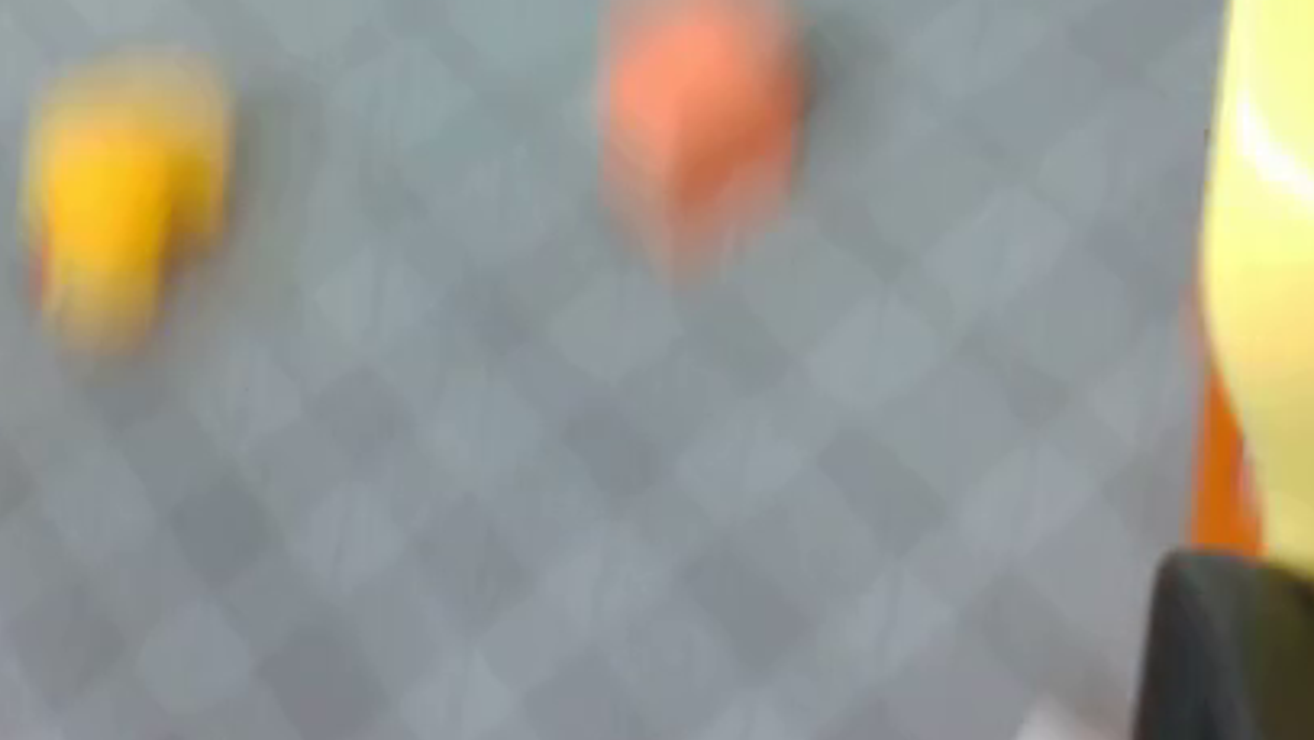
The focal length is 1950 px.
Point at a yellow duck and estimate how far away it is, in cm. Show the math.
Location: (127, 179)
Opposite edges: (28, 196), (224, 207)
Size in the image = √((224 - 28)² + (207 - 196)²) = 196 px
Real size ≈ 5.0 cm
Distance = focal length × real size / size in the image = 1950 × 5.0 / 196 = 49.7 cm
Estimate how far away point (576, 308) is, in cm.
46.5
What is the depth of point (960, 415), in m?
0.432
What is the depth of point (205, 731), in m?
0.414
